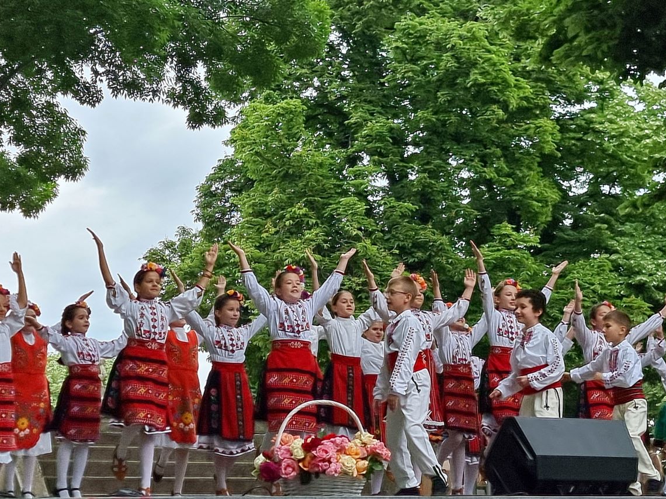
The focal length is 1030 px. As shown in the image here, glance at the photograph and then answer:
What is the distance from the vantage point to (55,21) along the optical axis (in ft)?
33.7

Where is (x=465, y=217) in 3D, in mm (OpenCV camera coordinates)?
(2201, -525, 17164)

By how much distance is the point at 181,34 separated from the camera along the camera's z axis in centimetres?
1183

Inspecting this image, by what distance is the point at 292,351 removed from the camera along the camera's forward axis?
842cm

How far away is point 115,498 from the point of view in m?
5.50

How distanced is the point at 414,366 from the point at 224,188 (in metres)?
13.5

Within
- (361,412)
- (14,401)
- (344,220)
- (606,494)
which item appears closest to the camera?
(606,494)

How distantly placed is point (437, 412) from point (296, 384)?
1.52 metres

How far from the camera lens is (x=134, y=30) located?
1042 centimetres

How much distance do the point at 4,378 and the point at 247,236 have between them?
914 cm

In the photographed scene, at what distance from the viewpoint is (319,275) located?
16.2 m

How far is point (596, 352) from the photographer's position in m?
9.73

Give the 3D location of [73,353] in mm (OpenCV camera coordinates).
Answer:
(-2042, 818, 8124)

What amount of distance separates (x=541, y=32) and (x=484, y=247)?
600cm

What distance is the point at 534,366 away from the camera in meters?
8.20

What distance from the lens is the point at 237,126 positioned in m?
18.1

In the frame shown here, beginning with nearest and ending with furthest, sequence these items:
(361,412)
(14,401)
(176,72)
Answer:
(14,401) → (361,412) → (176,72)

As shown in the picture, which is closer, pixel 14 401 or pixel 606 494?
pixel 606 494

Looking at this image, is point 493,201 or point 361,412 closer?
point 361,412

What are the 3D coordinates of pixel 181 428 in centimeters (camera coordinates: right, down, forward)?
(-124, 147, 846)

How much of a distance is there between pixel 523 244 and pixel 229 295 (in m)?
8.71

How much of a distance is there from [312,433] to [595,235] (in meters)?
10.1
